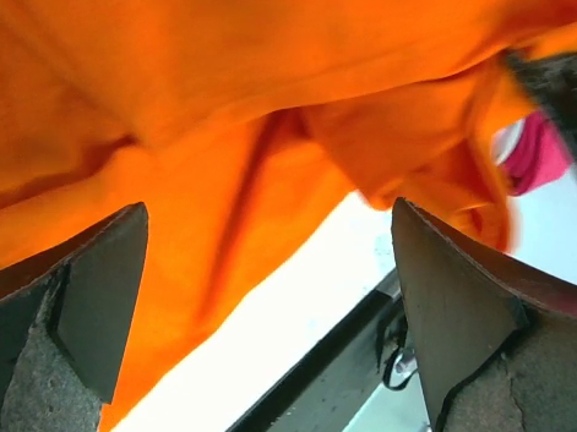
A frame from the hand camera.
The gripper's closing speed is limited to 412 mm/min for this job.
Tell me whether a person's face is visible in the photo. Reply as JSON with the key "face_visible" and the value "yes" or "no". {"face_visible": "no"}
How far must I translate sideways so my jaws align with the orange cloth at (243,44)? Left 8 mm
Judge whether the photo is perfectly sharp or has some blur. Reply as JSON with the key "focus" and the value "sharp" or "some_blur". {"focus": "some_blur"}
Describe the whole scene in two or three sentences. A large piece of bright orange fabric, loosely folded and creased, fills much of the view above a white surface. Dark gripper fingers reach in from the lower left and lower right. A bright pink item is partly visible at the right, and a dark strip runs diagonally along the bottom.
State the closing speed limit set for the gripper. The gripper's closing speed limit is 412 mm/min.
